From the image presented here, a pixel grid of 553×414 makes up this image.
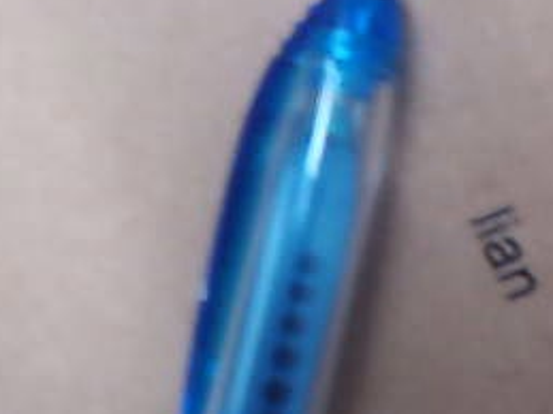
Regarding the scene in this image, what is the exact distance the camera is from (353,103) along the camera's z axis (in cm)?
10.1

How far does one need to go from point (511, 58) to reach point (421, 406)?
39 mm

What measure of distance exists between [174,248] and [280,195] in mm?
19

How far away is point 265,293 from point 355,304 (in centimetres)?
1.2

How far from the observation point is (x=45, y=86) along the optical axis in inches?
4.63

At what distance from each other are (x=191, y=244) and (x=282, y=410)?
0.076 ft

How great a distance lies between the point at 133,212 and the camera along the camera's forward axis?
115mm

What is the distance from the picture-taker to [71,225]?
4.59 inches

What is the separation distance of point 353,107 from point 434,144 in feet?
0.04

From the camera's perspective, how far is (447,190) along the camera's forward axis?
0.11m

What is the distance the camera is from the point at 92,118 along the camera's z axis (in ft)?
0.38

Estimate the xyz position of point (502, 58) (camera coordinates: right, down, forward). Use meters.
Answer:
(0.024, -0.016, 0.106)

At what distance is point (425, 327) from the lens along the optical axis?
0.350ft

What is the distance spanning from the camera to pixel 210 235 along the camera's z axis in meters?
0.11

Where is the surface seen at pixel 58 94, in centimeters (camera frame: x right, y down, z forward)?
(-2.6, -1.4, 11.7)

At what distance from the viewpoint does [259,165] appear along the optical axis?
0.10m

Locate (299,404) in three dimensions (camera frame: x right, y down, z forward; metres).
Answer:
(0.002, 0.021, 0.101)

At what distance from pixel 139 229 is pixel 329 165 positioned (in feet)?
0.09
